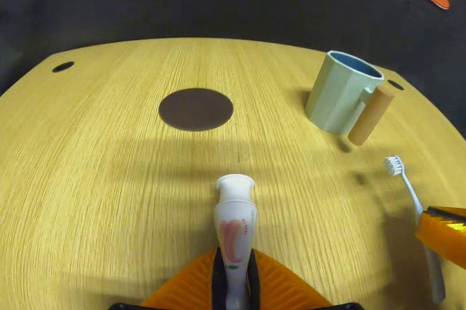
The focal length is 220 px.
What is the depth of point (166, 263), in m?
0.145
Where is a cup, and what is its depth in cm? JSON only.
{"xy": [340, 91], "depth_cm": 21.7}
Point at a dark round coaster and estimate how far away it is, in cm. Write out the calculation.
Position in the image: (195, 108)
Edges: (158, 109), (233, 109)
Span in the image = 233 - 158 = 75 px
Actual span ≈ 9.8 cm
Distance from the camera = focal length × actual span / span in the image = 220 × 9.8 / 75 = 28.7 cm
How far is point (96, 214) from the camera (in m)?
0.164
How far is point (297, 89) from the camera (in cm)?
34.0
